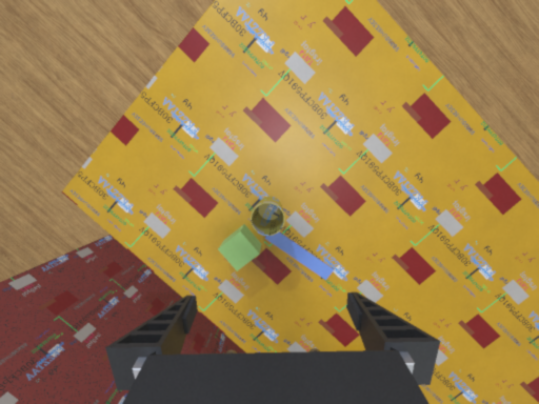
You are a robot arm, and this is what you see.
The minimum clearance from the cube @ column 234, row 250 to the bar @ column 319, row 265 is 0.5 inches.
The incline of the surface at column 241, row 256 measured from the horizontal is 0 deg.
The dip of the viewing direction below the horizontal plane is 80 deg.
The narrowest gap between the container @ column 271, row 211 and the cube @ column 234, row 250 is 1.1 inches.
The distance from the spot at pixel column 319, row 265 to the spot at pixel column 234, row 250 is 5.9 inches.
